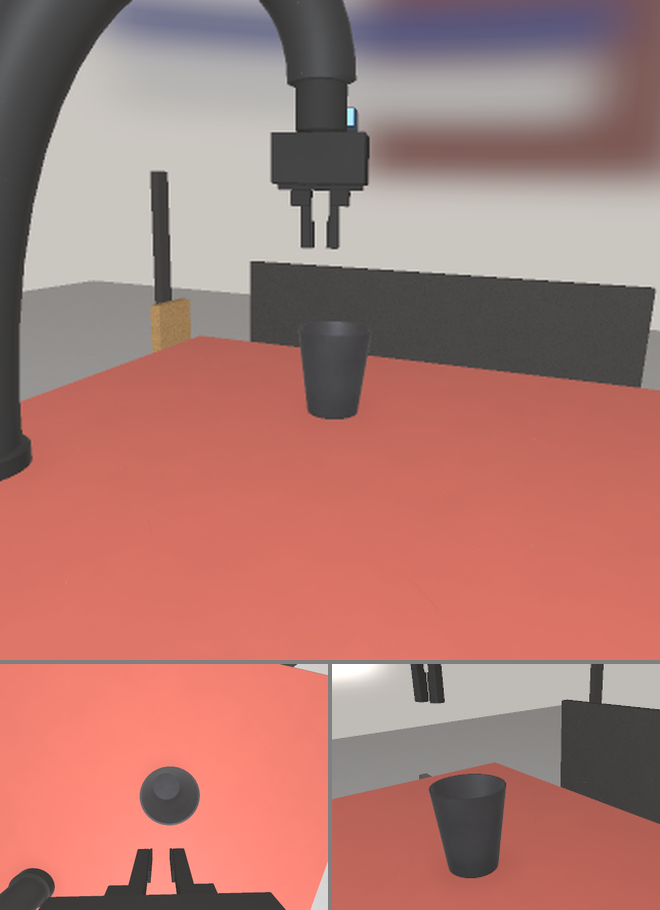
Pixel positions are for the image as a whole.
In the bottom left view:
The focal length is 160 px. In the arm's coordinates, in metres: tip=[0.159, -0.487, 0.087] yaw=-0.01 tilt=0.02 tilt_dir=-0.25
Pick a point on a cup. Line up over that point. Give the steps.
Cup: at (169, 796)
Going straight down, the gripper lands at: (159, 806)
Error right in the picture ≈ 0.023 m
Error up in the picture ≈ 0.010 m
Picture right, in the arm's axes = (cos(yaw), sin(yaw)) = (cos(-0.01), sin(-0.01)) = (1.000, -0.010)
Picture up, in the arm's axes = (-sin(yaw), cos(yaw)) = (0.010, 1.000)
Move = error right × picture right + error up × picture up = 0.023 × (1.000, -0.010) + 0.010 × (0.010, 1.000) = (0.023, 0.010) m
Target = tip + move = (0.159, -0.487) + (0.023, 0.010) = (0.182, -0.477) m
Length of the move = √(0.023² + 0.010²) = 0.025 m
Lined up before the move (within 0.02 m)? 0.025 ≥ 0.02, so no
